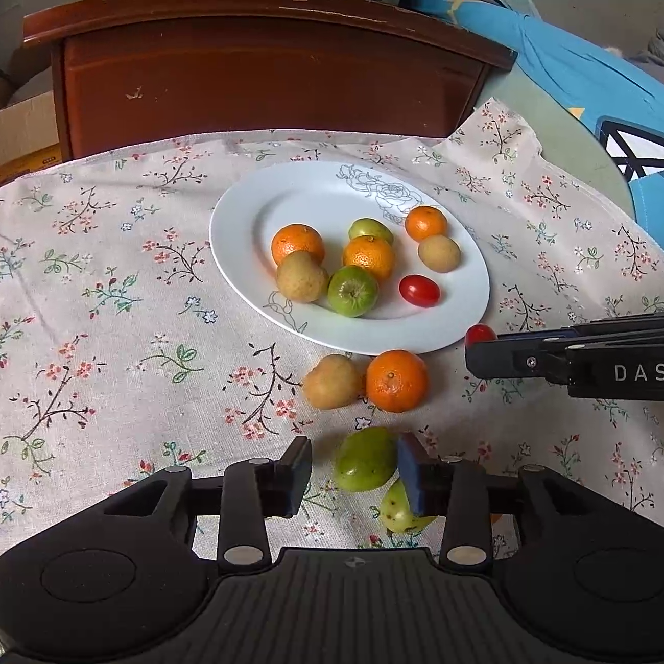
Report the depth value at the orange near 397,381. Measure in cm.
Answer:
18.4 centimeters.
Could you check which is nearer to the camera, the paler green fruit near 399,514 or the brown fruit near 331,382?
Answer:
The paler green fruit.
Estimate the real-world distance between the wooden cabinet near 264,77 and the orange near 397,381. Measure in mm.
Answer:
290 millimeters.
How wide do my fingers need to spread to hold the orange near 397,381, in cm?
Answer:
3.2 centimeters.
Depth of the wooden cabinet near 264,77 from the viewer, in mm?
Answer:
266 millimeters.
